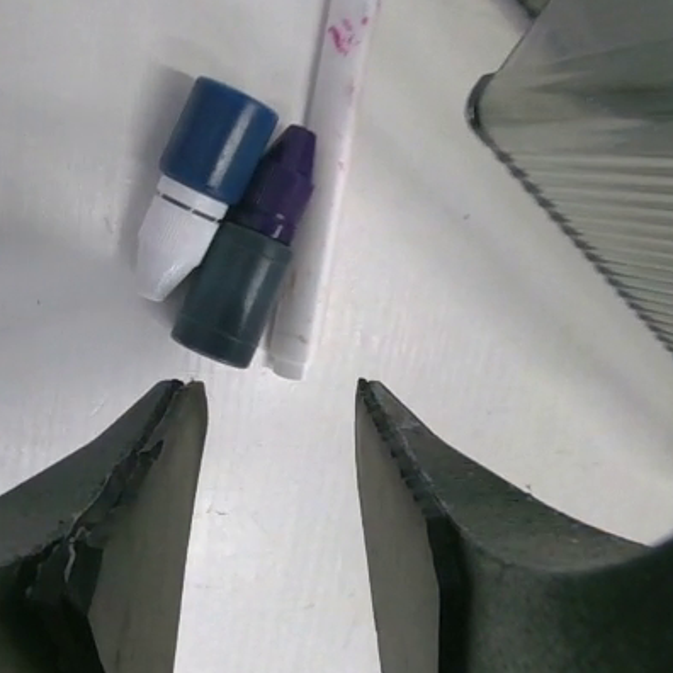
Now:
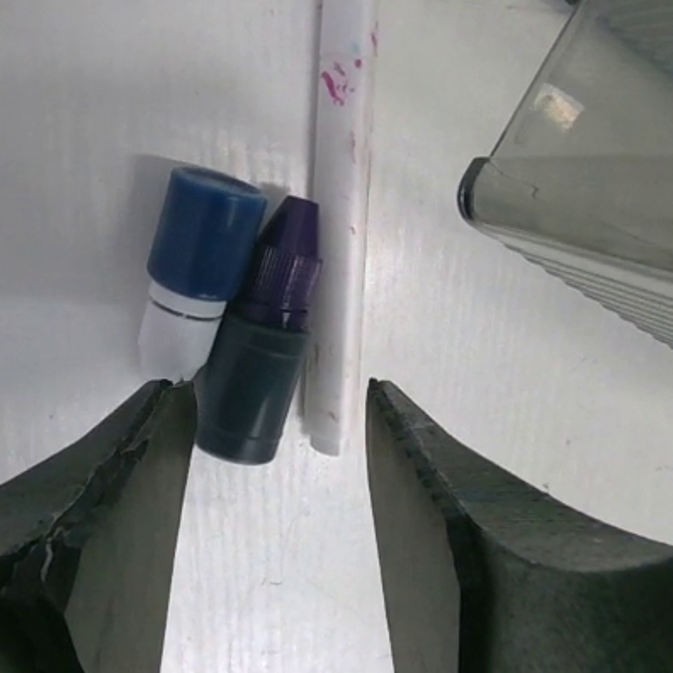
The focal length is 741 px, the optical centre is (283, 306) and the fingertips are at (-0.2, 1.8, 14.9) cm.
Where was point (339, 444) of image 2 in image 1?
[302, 367]
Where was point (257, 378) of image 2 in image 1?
[247, 279]
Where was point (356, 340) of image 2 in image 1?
[330, 269]
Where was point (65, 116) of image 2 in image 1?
[102, 12]
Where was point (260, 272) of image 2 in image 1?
[262, 185]
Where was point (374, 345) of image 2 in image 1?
[341, 284]
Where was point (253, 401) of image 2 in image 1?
[241, 301]
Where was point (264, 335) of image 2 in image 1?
[260, 240]
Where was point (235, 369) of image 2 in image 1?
[228, 269]
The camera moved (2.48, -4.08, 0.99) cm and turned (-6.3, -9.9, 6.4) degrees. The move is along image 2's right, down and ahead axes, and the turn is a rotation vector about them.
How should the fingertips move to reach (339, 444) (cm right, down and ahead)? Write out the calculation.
Same point in image 1: (302, 367)
Lens distortion: small
With the camera's turn undone = (302, 367) rotated by (6.3, 9.9, -6.4) degrees = (434, 276)
Shift in y = 276 - 444 = -168 px
Pixels from centre = 276 - 306 = -30 px
Depth = (focal length * move down - pixels from centre * move ahead) / shift = (741 * (-4.08) - (-30) * 0.99) / (-168) = (-3023.28 - (-29.7)) / (-168) = -2993.58 / (-168) = 17.8 cm
Right of the camera = (x - centre x) * depth / focal length = (339 - 283) * 17.8 / 741 = 1.3 cm
Down from the camera = (y - centre y) * depth / focal length = (444 - 306) * 17.8 / 741 = 3.3 cm
From the fingertips = (right, down, depth) - fingertips = (1.3, 3.3, 17.8) - (-0.2, 1.8, 14.9) = (1.5, 1.5, 2.9) cm
Between the fingers? no
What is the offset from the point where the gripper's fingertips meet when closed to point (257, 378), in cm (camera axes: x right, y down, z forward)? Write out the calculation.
Same point in image 1: (247, 279)
Lens distortion: small
With the camera's turn undone = (247, 279) rotated by (6.3, 9.9, -6.4) degrees = (368, 193)
Shift in y = 193 - 378 = -185 px
Pixels from centre = 193 - 306 = -113 px
Depth = (focal length * move down - pixels from centre * move ahead) / shift = (741 * (-4.08) - (-113) * 0.99) / (-185) = (-3023.28 - (-111.87)) / (-185) = -2911.41 / (-185) = 15.7 cm
Right of the camera = (x - centre x) * depth / focal length = (257 - 283) * 15.7 / 741 = -0.6 cm
Down from the camera = (y - centre y) * depth / focal length = (378 - 306) * 15.7 / 741 = 1.5 cm
From the fingertips = (right, down, depth) - fingertips = (-0.6, 1.5, 15.7) - (-0.2, 1.8, 14.9) = (-0.4, -0.3, 0.8) cm
Between the fingers? maybe
